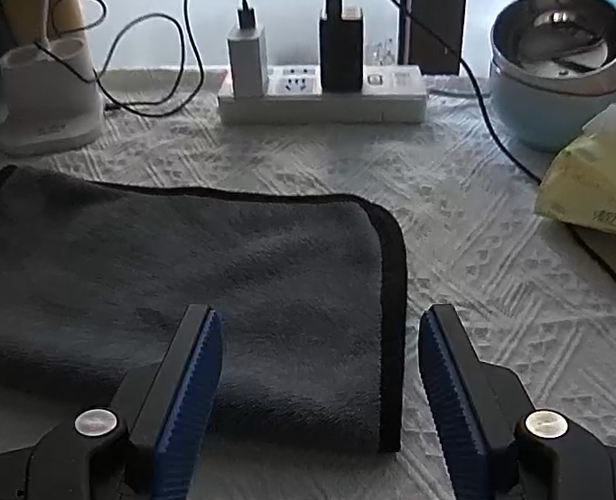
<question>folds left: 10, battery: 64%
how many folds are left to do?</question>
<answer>10 folds</answer>
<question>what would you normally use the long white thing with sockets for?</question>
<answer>plugging in several devices</answer>
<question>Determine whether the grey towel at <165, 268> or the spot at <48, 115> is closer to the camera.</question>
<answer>the grey towel</answer>
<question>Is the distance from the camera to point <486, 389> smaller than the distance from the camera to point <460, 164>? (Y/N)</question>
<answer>Y</answer>
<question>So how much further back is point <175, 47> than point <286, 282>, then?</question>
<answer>roughly 281 millimetres</answer>
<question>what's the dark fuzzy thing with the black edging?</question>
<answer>a folded grey cloth</answer>
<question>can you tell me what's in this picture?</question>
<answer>a gripper's two jaws are over a table with a white patterned cover, where there's a folded grey cloth, a white power strip with things plugged in, some cables, a shiny metal bowl and a yellowish packet.</answer>
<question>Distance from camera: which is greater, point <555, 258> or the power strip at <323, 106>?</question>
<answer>the power strip at <323, 106></answer>
